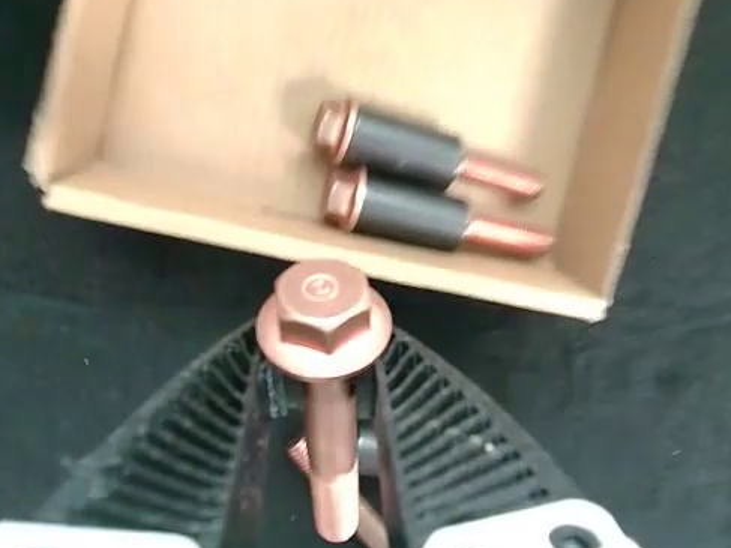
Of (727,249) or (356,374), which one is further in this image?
(727,249)

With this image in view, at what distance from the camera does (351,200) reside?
0.697 feet

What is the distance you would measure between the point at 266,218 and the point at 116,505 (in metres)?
0.13

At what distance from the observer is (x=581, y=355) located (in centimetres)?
24.3

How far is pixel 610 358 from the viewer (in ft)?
0.80

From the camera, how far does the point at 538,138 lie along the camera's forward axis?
9.07 inches

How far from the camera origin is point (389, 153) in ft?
0.69

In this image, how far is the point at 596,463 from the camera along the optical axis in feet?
0.82

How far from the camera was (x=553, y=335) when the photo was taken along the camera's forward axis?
0.24m

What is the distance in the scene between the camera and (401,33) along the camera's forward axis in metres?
0.22

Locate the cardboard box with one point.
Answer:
[83,65]

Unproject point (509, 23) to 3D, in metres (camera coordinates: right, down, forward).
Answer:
(0.048, -0.084, 0.223)

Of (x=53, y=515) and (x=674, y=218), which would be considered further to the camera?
(x=674, y=218)

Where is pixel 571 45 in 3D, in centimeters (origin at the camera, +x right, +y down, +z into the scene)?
(7.0, -7.8, 22.6)

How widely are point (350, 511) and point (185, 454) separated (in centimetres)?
6.7

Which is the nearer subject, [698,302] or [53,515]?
[53,515]

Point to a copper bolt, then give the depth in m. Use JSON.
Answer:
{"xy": [318, 337], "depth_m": 0.111}

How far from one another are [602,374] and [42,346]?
19.1cm

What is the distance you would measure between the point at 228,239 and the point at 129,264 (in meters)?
0.05
